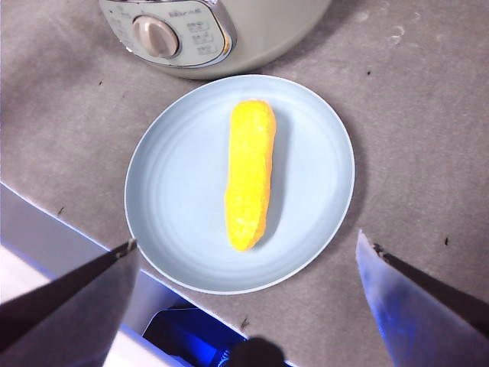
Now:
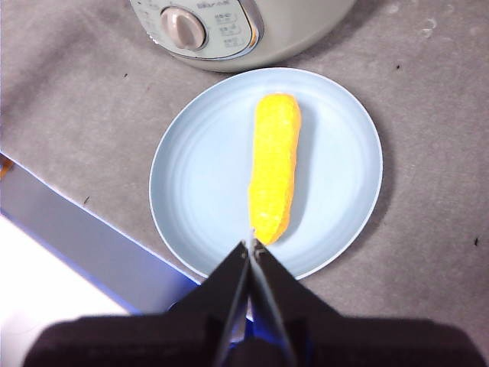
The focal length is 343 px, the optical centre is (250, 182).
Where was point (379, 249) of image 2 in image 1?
[354, 251]
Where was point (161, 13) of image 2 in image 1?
[133, 21]
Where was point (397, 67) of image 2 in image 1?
[368, 73]
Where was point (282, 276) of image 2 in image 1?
on the gripper
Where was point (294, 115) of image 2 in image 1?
[268, 121]
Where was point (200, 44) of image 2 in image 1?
[173, 52]
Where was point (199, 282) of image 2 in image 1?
[176, 290]
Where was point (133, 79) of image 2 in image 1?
[108, 87]
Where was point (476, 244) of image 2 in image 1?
[446, 243]
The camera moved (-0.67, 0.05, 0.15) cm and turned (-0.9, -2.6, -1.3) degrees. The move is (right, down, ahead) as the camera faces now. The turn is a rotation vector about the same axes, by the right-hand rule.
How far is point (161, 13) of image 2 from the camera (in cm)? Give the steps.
Same point in image 1: (133, 21)
Lens distortion: small
Corrected for the turn = (133, 21) rotated by (0.9, 2.6, 1.3) degrees = (153, 14)
Parallax in x = 153 − 161 = -8 px, too small to triangulate
Depth by eye ≈ 28.4 cm
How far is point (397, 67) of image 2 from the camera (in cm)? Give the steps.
Same point in image 1: (368, 73)
Lens distortion: small
Corrected for the turn = (368, 73) rotated by (0.9, 2.6, 1.3) degrees = (389, 68)
Parallax in x = 389 − 397 = -8 px, too small to triangulate
Depth by eye ≈ 31.8 cm
